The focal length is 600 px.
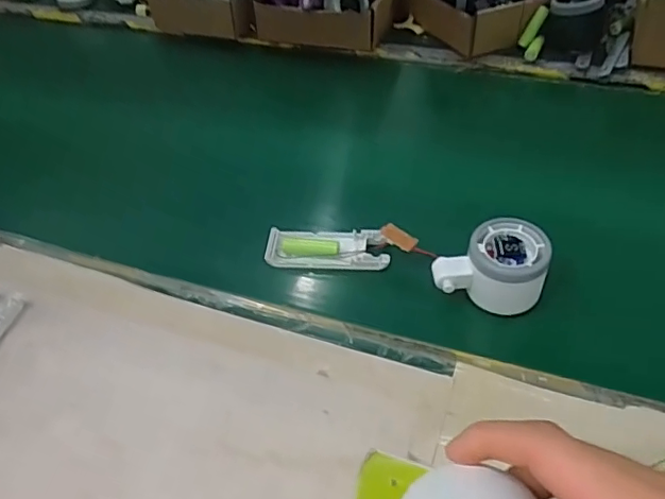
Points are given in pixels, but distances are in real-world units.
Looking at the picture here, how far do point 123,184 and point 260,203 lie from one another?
10.43 inches

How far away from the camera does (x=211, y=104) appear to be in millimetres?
1007

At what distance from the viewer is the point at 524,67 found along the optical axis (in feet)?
2.27

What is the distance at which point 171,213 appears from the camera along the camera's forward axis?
3.733ft

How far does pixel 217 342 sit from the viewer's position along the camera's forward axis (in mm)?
437

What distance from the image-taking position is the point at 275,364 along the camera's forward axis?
16.72 inches

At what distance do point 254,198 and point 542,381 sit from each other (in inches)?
31.06

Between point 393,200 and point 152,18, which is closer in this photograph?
point 152,18

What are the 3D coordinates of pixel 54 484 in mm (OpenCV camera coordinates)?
(-178, 151, 382)

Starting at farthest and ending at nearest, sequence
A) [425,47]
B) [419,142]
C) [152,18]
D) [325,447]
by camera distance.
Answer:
[419,142] → [152,18] → [425,47] → [325,447]

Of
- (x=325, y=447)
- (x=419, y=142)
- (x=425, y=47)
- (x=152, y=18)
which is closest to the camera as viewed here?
(x=325, y=447)

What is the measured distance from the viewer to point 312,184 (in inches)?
44.08

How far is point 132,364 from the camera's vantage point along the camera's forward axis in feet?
1.44

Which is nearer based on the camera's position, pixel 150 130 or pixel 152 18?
pixel 152 18

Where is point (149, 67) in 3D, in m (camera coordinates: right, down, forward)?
(-0.290, -0.288, 0.945)

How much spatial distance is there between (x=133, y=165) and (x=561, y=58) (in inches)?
29.57

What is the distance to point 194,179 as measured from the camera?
1097 mm

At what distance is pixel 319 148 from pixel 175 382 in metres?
0.73

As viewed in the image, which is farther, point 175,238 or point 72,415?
point 175,238

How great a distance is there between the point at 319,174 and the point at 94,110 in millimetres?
407

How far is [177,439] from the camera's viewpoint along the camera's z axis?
0.40 m

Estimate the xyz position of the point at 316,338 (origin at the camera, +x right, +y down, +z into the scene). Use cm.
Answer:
(-1.2, 6.6, 44.1)

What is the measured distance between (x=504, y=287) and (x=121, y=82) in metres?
0.76
